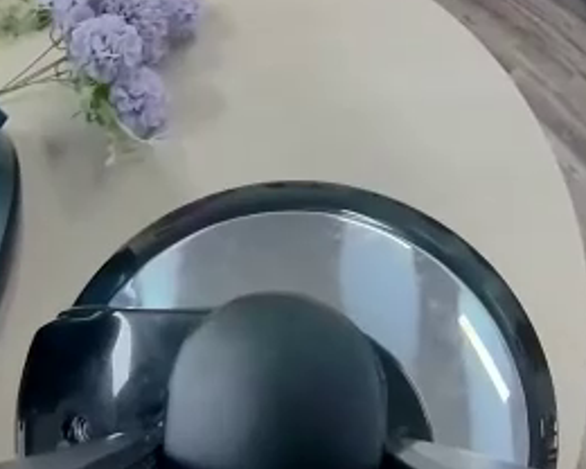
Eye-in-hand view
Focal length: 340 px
1. Work out which of pixel [505, 199] and pixel [490, 14] is closer to the camera.
Pixel [505, 199].
2. Compute the depth of pixel [260, 384] in camera coordinates.
92 mm.
3. Tell me the distance between the camera and pixel [1, 158].
212 mm.
4. distance camera pixel [3, 368]
169 mm.
5. What depth does the camera see pixel [321, 420] at?
90 mm.
6. Based on this photo, what's the distance between pixel [533, 62] and pixel [260, 384]?
1832 mm.
7. Give me the range from the camera to pixel [533, 62].
1309 mm.
